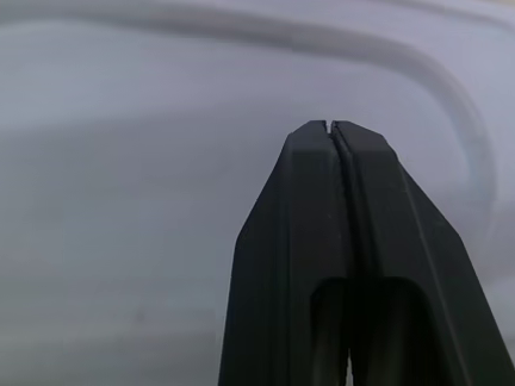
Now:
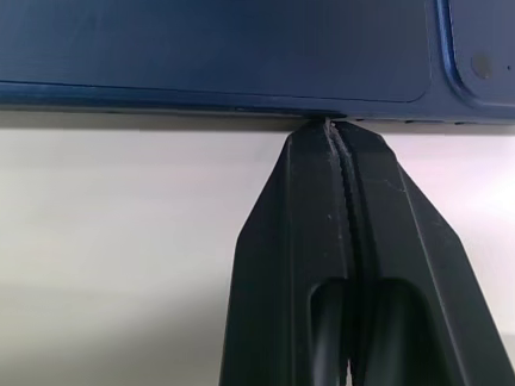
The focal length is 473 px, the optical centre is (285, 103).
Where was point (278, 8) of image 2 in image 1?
out of view
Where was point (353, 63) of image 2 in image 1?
out of view
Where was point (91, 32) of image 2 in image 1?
out of view
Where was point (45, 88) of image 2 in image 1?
out of view
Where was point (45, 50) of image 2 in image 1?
out of view
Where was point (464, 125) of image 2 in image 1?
out of view
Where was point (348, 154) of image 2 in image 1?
on the gripper
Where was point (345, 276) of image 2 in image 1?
on the gripper
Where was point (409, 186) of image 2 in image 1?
on the gripper
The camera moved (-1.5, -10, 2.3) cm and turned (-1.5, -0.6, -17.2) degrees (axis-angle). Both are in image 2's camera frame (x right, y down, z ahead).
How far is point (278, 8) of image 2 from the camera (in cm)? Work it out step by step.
Same point in image 1: out of view, so can't triangulate
Depth by eye: about 9.3 cm
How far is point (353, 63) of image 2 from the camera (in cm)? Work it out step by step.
Same point in image 1: out of view, so can't triangulate
Depth by eye: about 9.8 cm
